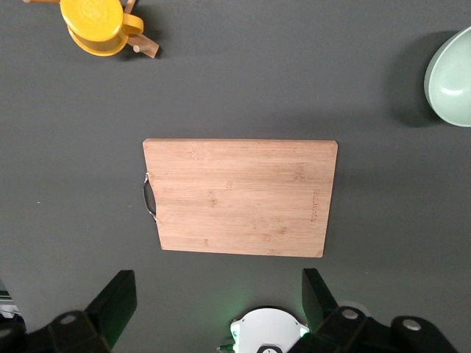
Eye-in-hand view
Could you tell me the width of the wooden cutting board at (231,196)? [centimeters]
32.3 cm.

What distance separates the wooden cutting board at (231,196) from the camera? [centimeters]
52.4 cm.

